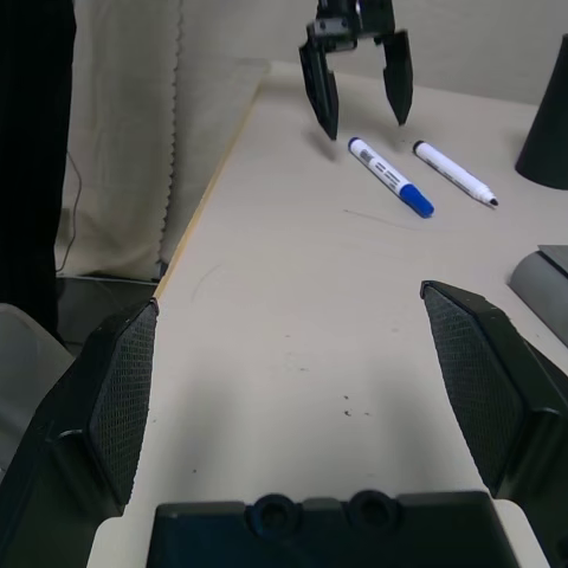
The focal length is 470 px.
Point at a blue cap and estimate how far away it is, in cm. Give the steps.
Location: (411, 195)
Edge pixels: (402, 187), (430, 215)
Apparent size = √((430 − 402)² + (215 − 187)²) = 40 px
Actual size ≈ 2.8 cm
Depth = focal length × actual size / apparent size = 470 × 2.8 / 40 = 32.9 cm
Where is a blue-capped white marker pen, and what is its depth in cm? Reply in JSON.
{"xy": [361, 150], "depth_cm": 38.0}
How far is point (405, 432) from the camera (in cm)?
18.8
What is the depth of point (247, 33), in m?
0.849
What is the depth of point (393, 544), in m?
0.058
